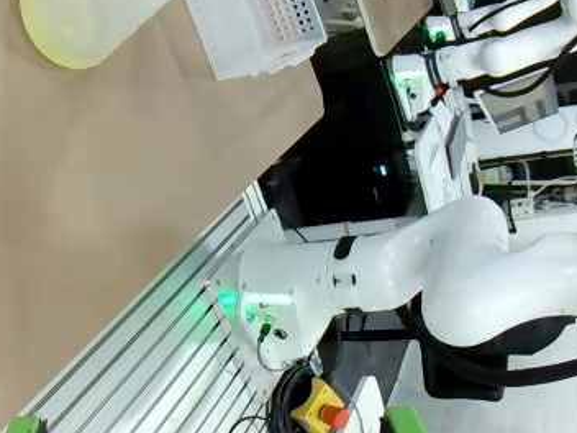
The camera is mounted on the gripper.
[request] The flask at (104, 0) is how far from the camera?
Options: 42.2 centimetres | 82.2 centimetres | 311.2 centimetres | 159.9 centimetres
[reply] 42.2 centimetres
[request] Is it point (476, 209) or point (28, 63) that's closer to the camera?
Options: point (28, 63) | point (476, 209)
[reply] point (28, 63)
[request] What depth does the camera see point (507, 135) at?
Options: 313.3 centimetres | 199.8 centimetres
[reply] 313.3 centimetres
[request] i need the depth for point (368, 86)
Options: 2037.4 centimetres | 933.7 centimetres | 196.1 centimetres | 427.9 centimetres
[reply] 196.1 centimetres
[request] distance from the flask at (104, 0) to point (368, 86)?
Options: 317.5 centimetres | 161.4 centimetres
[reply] 161.4 centimetres
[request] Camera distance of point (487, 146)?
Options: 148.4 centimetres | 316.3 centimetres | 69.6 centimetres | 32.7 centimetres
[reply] 316.3 centimetres
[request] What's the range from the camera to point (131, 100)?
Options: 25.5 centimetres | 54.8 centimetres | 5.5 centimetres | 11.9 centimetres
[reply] 54.8 centimetres
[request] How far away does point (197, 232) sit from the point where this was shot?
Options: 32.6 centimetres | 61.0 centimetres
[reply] 61.0 centimetres
